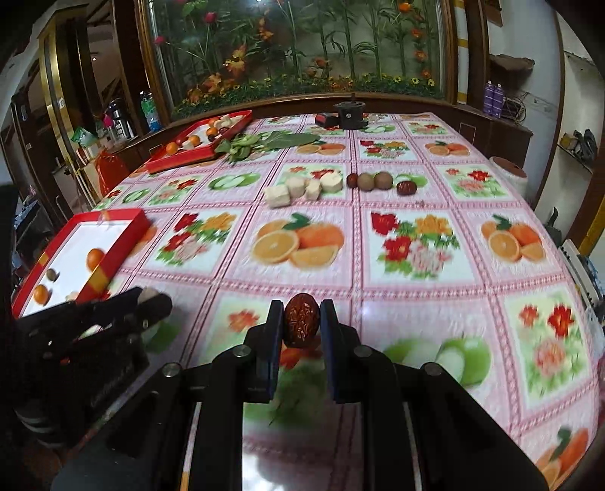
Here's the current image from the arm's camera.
Q: Taking depth into account, what's the distance between the point at (387, 303) and the point at (118, 169)?
A: Around 170.0 centimeters.
Q: Is the point at (387, 303) more distant from the camera than 30 centimeters?
A: Nope.
Q: Give me the range from the camera to the wrinkled red date at (301, 320).
A: Around 10.7 centimeters.
Q: Estimate, in the real 3D scene, the distance from the wrinkled red date at (301, 320) to the point at (276, 120).
A: Around 61.6 centimeters.
Q: Which would the camera see as farther away: the point at (349, 441) or the point at (467, 107)?
A: The point at (467, 107).
Q: Which is farther out, the point at (276, 120) or the point at (237, 83)?
A: The point at (237, 83).
